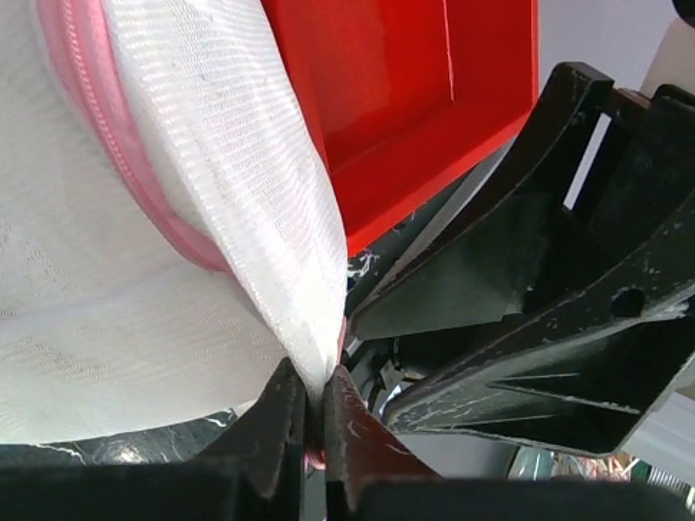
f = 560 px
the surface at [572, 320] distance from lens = 6.3 in
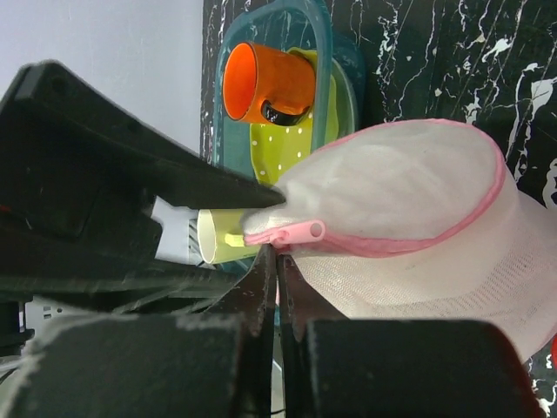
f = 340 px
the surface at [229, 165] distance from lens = 20.8 in
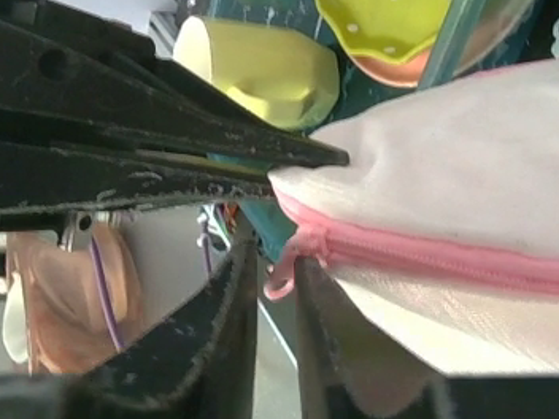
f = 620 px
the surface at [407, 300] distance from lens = 6.0 in
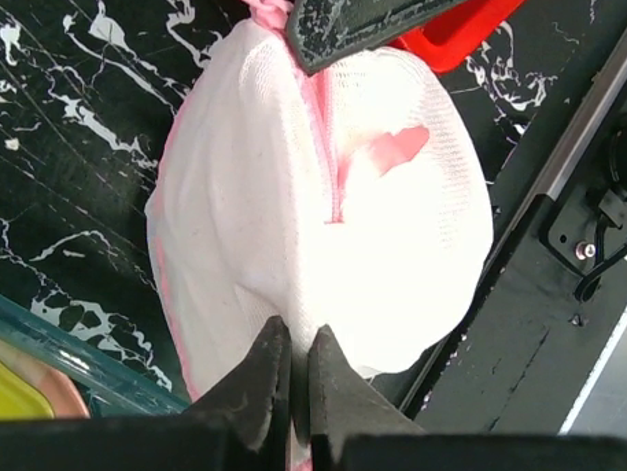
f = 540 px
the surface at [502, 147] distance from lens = 15.3 in
